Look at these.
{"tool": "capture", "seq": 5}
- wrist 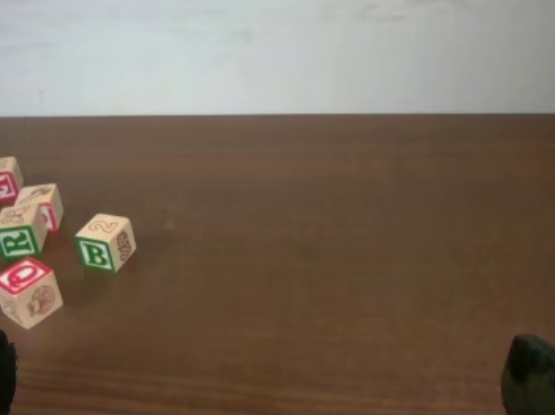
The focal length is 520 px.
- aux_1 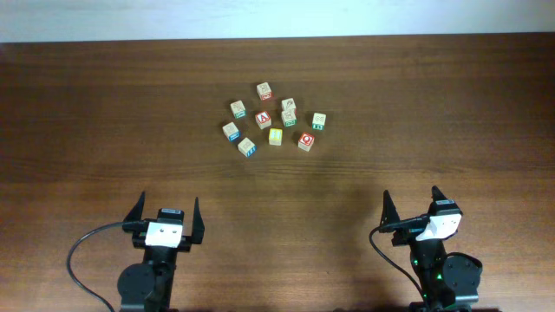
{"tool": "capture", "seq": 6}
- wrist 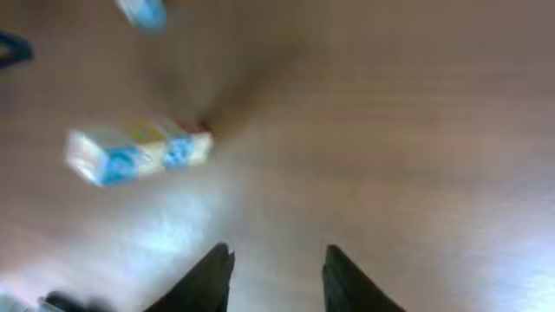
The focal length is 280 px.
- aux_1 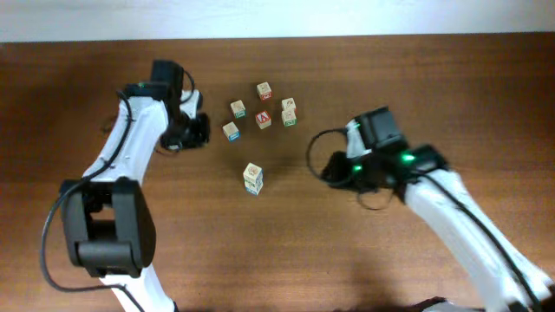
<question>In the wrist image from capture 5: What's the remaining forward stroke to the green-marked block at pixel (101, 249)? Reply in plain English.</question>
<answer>For the fingertips to be even with the green-marked block at pixel (101, 249), the arm must advance 24.2 centimeters.</answer>
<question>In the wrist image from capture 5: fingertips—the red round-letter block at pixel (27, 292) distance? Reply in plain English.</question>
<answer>The red round-letter block at pixel (27, 292) sits 27.8 centimeters from the gripper's fingertips.</answer>
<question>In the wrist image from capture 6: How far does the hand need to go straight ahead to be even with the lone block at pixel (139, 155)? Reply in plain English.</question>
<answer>For the fingertips to be even with the lone block at pixel (139, 155), the arm must advance 11.0 centimeters.</answer>
